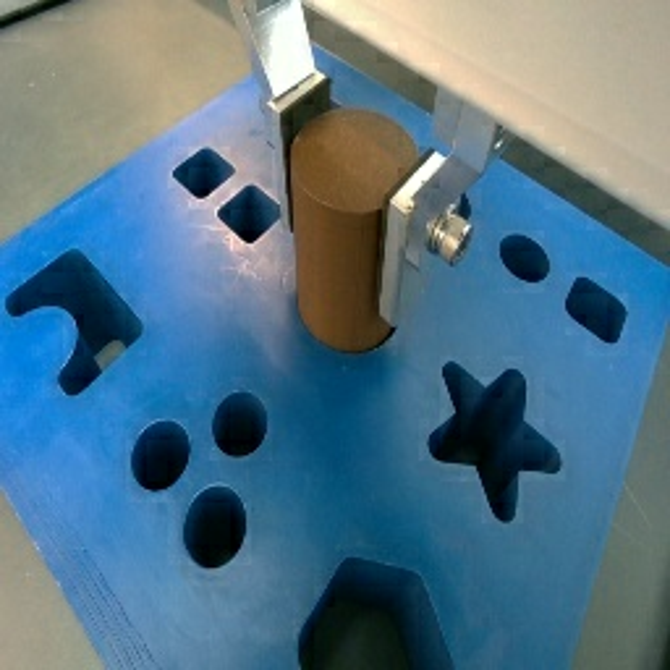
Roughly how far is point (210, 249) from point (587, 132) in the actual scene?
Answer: It's about 142 millimetres.
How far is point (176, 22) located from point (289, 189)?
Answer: ~321 millimetres
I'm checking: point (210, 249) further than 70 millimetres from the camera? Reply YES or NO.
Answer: YES
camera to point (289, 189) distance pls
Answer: Approximately 137 millimetres.
